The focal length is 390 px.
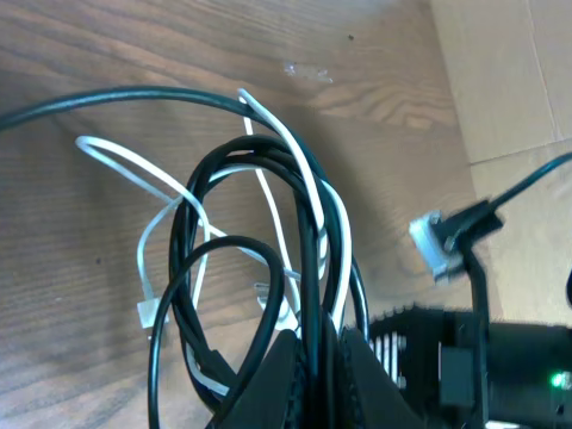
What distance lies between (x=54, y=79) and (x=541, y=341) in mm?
305

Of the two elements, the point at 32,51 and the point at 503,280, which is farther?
the point at 503,280

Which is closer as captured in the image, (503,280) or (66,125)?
(66,125)

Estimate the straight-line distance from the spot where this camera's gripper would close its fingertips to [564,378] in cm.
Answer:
15.7

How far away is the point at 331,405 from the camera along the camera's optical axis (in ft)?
0.259

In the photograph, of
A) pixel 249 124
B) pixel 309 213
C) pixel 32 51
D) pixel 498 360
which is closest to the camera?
pixel 309 213

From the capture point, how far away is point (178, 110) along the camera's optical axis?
0.955ft

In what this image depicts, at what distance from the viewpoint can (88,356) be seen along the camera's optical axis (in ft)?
0.724

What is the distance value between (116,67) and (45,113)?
0.062 meters

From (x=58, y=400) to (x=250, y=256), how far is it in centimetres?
15.4

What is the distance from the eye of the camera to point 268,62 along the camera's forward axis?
375mm

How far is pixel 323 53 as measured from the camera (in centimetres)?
45.1

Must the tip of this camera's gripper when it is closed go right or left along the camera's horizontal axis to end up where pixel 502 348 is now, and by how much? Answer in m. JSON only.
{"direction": "right", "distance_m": 0.104}

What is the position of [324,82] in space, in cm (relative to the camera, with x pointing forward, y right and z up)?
(44.2, 4.5, 15.1)

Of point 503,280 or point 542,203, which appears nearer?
point 542,203

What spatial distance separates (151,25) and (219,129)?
8.6 centimetres

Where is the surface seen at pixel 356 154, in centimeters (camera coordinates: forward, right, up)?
(46.6, 8.7, 7.3)

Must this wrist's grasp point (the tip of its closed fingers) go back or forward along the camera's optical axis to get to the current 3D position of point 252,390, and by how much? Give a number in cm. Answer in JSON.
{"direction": "back", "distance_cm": 2.9}

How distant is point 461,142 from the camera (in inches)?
30.98

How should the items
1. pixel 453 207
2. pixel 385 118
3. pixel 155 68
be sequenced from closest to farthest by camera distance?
pixel 155 68, pixel 385 118, pixel 453 207

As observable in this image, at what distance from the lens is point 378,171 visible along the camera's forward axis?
49.9cm

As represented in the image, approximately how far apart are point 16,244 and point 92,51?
12.7cm

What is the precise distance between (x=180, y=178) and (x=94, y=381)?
5.36 inches

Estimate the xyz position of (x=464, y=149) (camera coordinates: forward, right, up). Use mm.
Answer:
(794, 381, 139)

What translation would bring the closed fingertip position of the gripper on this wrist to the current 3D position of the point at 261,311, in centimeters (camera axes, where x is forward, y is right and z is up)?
(22.4, -2.7, -4.5)

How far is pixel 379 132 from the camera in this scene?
52.1cm

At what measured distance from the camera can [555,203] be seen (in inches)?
27.65
